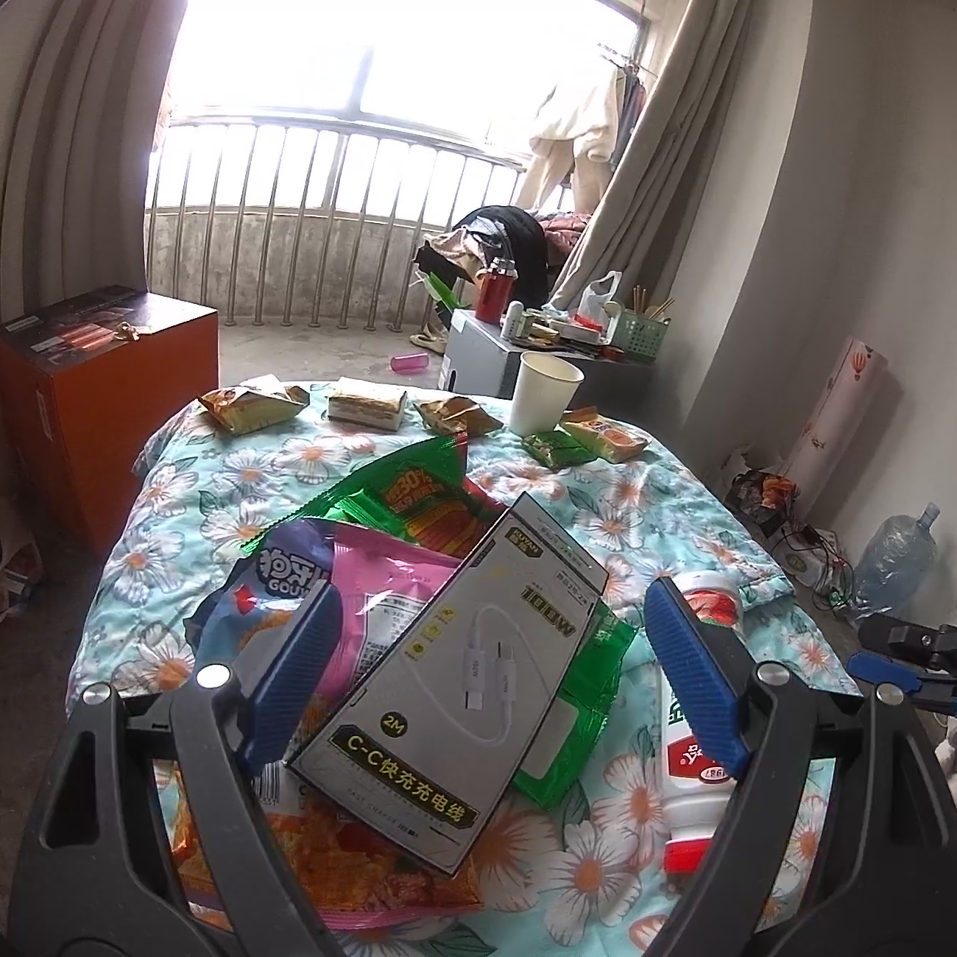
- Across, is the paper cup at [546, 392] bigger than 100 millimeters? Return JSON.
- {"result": false}
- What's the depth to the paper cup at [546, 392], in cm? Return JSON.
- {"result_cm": 47.5}
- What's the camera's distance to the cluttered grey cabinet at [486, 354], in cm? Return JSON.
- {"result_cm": 119.0}
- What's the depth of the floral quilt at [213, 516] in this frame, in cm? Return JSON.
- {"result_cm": 28.3}
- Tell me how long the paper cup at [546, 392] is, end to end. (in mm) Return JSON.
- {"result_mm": 93}
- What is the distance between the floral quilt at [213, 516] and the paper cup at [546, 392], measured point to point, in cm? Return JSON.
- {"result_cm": 34.2}
